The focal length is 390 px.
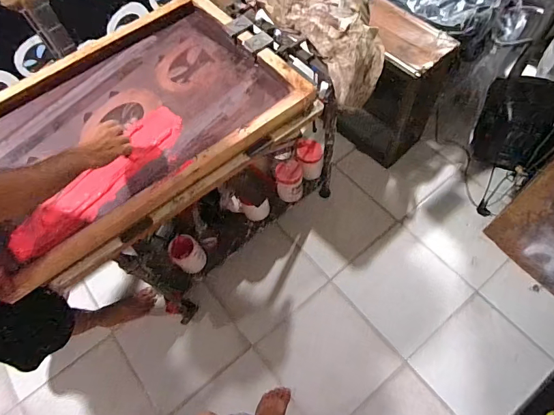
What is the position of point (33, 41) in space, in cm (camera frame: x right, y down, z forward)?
(-114.1, -77.7, 180.2)

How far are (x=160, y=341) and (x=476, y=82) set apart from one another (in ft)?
5.693

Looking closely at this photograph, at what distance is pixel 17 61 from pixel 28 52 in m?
0.066

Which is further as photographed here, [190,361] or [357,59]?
[190,361]

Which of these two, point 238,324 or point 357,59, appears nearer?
point 357,59

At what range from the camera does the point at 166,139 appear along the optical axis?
101.8cm

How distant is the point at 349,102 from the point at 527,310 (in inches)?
44.34

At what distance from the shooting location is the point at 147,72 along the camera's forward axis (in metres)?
1.152

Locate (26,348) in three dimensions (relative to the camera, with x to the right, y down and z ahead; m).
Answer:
(-0.741, 0.416, 1.138)

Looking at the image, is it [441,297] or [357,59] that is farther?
[441,297]

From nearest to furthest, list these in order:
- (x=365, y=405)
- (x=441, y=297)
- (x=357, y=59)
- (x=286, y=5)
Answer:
1. (x=357, y=59)
2. (x=286, y=5)
3. (x=365, y=405)
4. (x=441, y=297)

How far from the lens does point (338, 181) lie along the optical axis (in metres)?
1.787

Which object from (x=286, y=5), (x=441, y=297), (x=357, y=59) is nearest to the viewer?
(x=357, y=59)

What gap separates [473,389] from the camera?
55.62 inches

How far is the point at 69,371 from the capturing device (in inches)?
61.16

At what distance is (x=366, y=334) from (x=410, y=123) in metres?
0.862

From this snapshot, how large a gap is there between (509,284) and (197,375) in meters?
1.290

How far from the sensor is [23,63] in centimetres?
182.7

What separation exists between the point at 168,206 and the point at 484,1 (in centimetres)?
143.3

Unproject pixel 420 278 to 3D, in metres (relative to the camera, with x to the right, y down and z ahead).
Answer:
(0.578, 0.284, 1.550)

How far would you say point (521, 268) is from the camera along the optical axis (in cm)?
152.2

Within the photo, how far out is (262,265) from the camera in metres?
1.623

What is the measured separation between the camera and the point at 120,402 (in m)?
1.530
